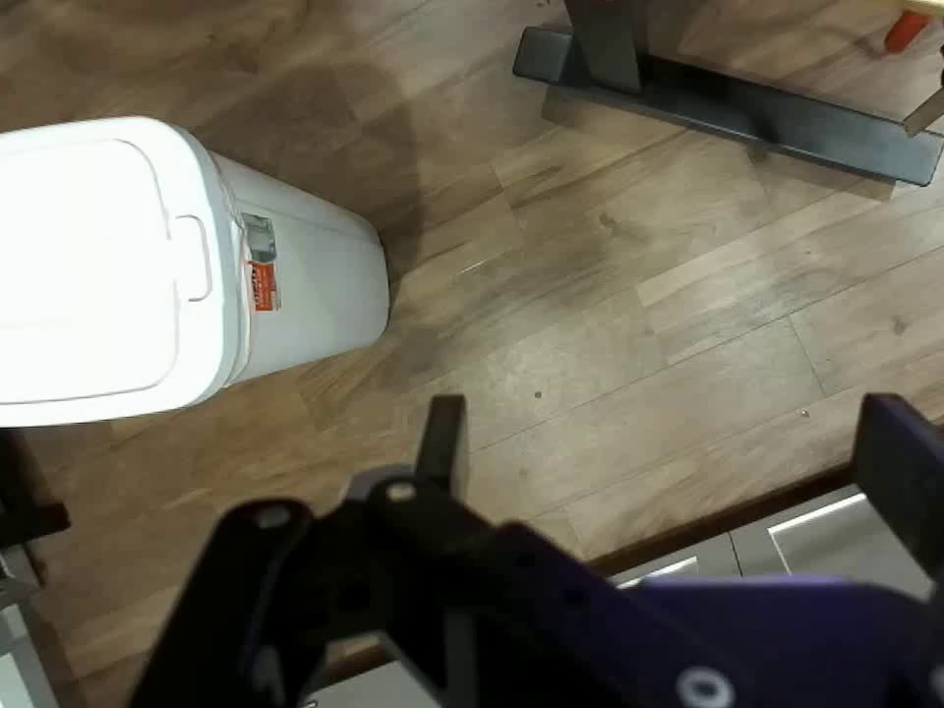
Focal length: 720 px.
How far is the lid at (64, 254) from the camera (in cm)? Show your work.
True size ≈ 31.9 cm
Edges: (48, 127), (85, 419)
Size in pixels = √((85 - 48)² + (419 - 127)²) = 294 px
Distance = focal length · true size / size in pixels = 720 · 31.9 / 294 = 78.1 cm
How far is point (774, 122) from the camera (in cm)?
112.8
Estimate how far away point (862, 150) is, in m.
1.108
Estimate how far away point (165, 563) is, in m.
1.469
